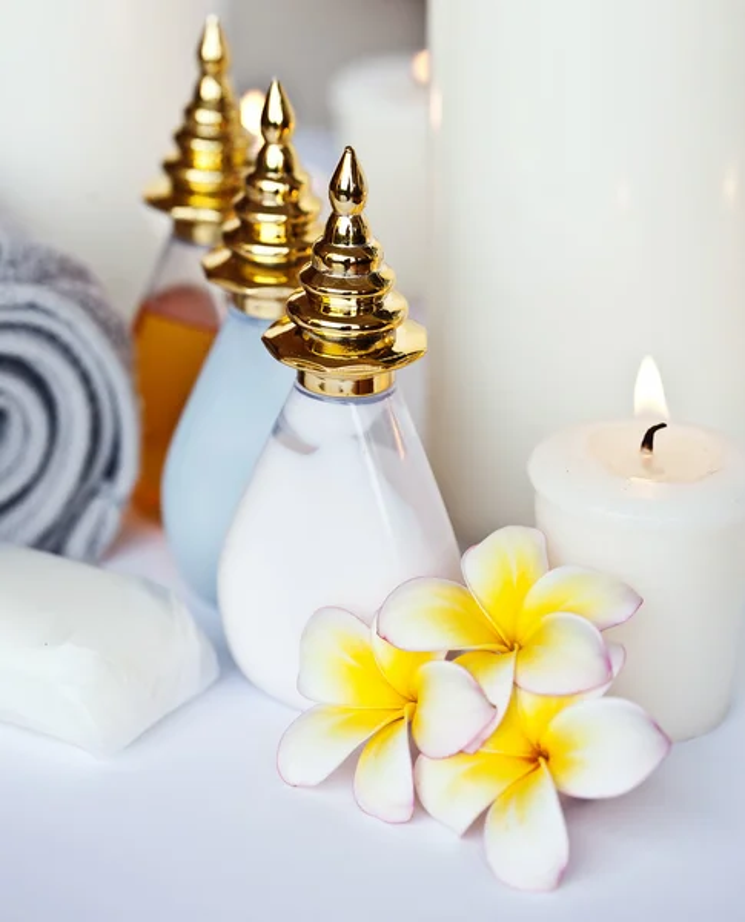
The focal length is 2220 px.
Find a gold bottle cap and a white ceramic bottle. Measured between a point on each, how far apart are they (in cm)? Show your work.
Gold bottle cap: at (347, 305), depth ≈ 57.2 cm
White ceramic bottle: at (334, 461), depth ≈ 59.0 cm
Difference in the image plane ≈ 4.1 cm
Depth difference = 59.0 - 57.2 = 1.8 cm
Distance = √(difference in the image plane² + depth difference²) = √(4.1² + 1.8²) = 4.5 cm
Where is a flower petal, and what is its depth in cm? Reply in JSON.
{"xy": [527, 833], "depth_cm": 54.5}
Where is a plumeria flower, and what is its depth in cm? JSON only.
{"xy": [513, 618], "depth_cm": 57.5}
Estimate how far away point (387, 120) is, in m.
0.826
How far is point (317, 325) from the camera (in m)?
0.573
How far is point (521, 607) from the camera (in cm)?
57.3
